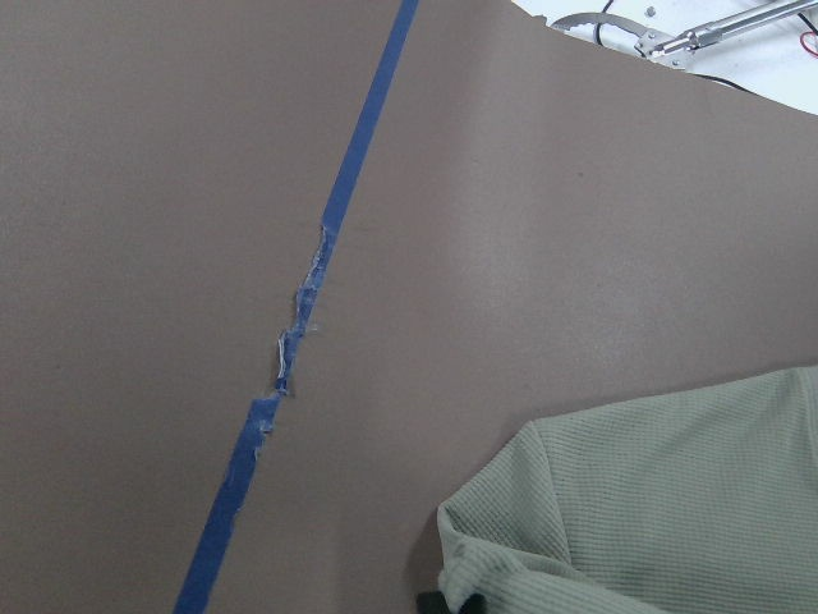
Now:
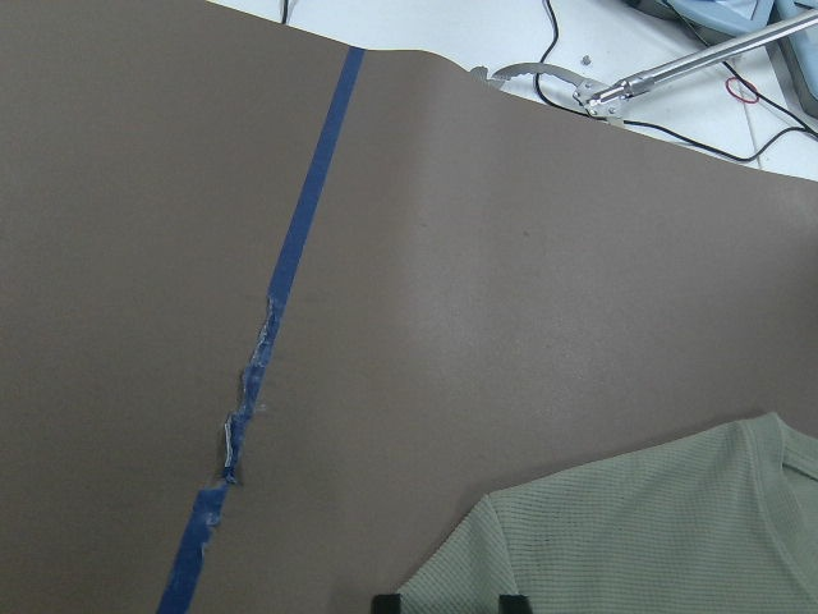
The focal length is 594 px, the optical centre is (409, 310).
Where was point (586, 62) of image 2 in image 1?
[650, 13]
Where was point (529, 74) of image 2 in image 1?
[590, 25]
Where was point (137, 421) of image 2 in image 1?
[197, 333]
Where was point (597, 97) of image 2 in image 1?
[661, 48]
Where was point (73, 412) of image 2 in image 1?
[138, 321]
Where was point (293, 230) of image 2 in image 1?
[347, 163]
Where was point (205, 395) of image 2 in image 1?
[260, 313]
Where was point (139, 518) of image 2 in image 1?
[198, 421]
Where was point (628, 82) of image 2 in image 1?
[694, 33]
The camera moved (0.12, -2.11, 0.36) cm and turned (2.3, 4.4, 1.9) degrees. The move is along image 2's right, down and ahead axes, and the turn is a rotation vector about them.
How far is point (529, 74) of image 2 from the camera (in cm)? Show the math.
Same point in image 1: (590, 25)
Lens distortion: small
Corrected for the turn = (590, 25) rotated by (-2.3, -4.4, -1.9) degrees = (530, 54)
Parallax in y = 54 − 74 = -20 px
Pixels from centre = 54 − 310 = -256 px
Depth = (focal length × move down − pixels from centre × move ahead) / parallax = (594 × (-2.11) − (-256) × 0.36) / (-20) = (-1253.34 − (-92.16)) / (-20) = -1161.18 / (-20) = 58.1 cm
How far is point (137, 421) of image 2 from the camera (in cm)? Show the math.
Same point in image 1: (197, 333)
Lens distortion: small
Corrected for the turn = (197, 333) rotated by (-2.3, -4.4, -1.9) degrees = (145, 366)
Parallax in y = 366 − 421 = -55 px
Pixels from centre = 366 − 310 = 56 px
Depth = (focal length × move down − pixels from centre × move ahead) / parallax = (594 × (-2.11) − 56 × 0.36) / (-55) = (-1253.34 − 20.16) / (-55) = -1273.5 / (-55) = 23.2 cm
